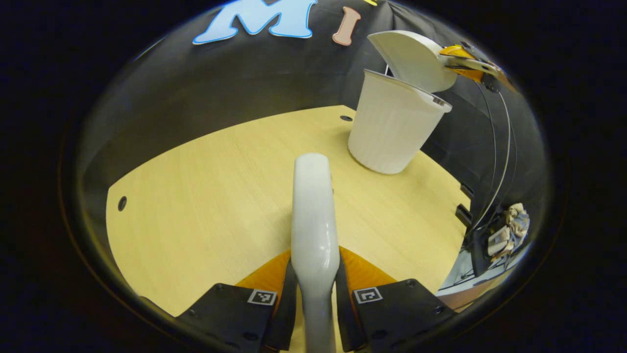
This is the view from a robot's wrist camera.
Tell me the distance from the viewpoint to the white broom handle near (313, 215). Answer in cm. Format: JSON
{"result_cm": 12.8}
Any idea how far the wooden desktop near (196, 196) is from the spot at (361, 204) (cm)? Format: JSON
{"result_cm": 37.0}
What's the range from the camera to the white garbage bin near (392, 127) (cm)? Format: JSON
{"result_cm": 29.7}
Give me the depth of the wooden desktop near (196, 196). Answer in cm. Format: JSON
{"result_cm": 27.7}
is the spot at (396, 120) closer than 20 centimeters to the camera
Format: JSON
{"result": false}
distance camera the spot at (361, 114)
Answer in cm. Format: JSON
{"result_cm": 34.9}
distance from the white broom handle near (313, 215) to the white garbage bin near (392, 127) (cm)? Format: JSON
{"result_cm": 29.1}
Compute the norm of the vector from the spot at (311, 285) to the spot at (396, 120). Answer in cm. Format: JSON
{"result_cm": 34.6}
